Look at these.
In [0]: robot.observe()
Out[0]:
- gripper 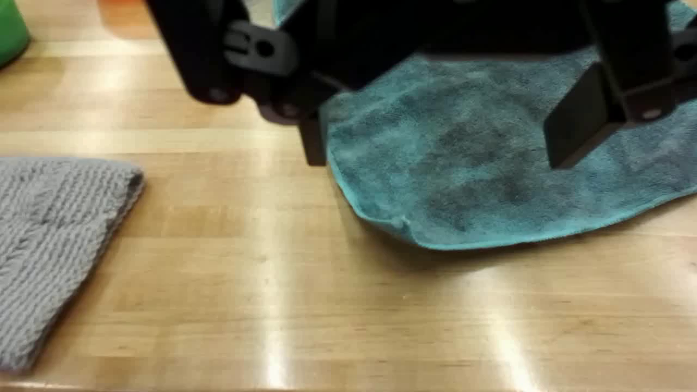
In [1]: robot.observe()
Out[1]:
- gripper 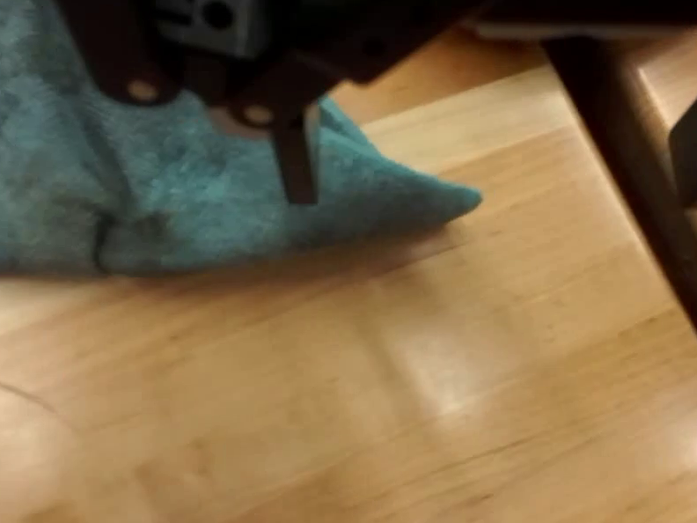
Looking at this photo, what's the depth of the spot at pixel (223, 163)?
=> That's 0.191 m.
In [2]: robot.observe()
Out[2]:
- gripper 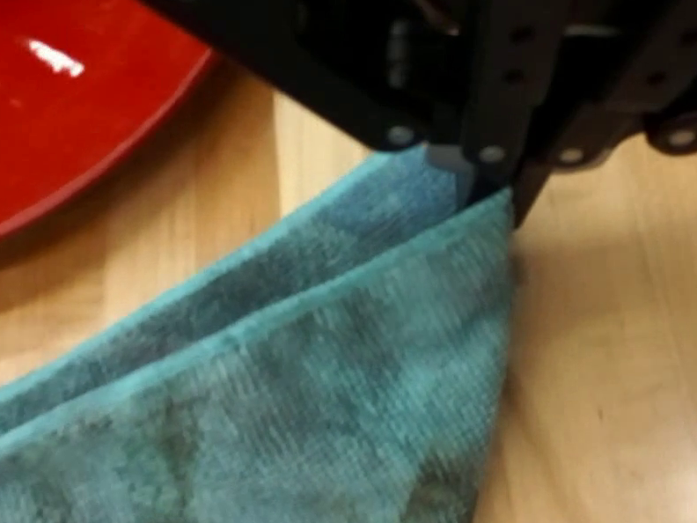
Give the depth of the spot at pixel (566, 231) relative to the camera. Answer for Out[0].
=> 0.210 m from the camera.
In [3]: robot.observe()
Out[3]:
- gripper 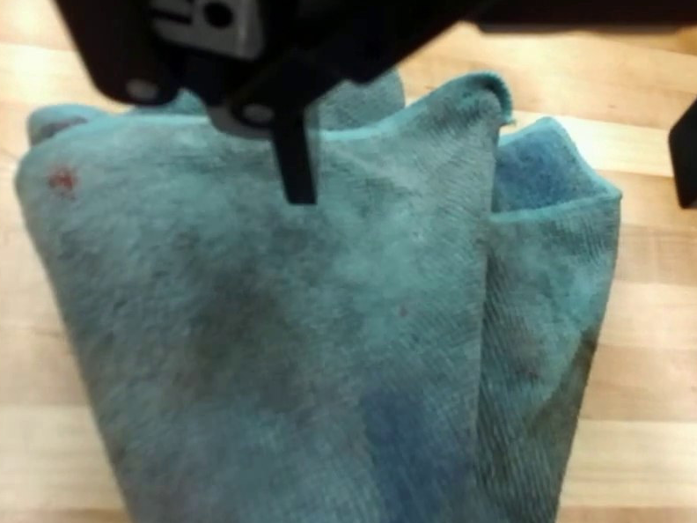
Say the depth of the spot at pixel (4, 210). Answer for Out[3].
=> The spot at pixel (4, 210) sits about 0.195 m away.
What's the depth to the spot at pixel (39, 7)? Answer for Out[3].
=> Around 0.219 m.
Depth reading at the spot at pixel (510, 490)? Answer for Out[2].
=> Approximately 0.144 m.
